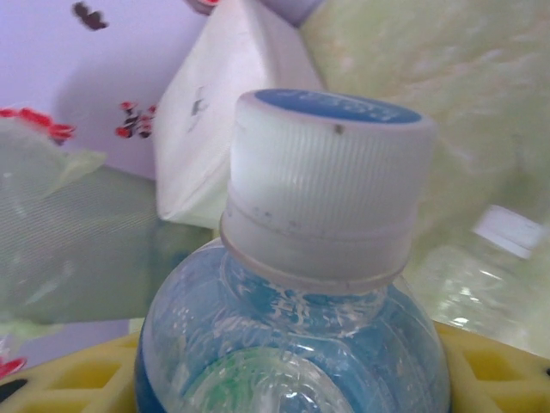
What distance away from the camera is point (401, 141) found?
0.183ft

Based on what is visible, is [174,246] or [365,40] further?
[174,246]

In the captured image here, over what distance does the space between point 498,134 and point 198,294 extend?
0.258m

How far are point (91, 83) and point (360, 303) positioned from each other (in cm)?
61.1

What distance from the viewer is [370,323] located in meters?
0.065

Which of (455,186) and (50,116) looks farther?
(50,116)

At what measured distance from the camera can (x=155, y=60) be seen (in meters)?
0.516

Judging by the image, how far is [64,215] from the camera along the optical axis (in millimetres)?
377

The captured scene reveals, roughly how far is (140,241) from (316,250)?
1.380 ft

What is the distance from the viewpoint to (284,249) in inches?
2.44

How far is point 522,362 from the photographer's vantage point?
6.4 cm

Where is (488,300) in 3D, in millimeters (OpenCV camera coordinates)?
(144, 64, 226)

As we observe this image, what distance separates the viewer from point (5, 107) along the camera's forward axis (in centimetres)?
55.8

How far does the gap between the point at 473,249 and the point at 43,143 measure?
0.467m

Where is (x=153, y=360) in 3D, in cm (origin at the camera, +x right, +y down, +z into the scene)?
(-2.4, 2.9, 6.3)

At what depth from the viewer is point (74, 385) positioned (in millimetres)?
63

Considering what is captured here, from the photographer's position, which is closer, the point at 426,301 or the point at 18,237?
the point at 426,301

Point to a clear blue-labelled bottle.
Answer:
(326,181)
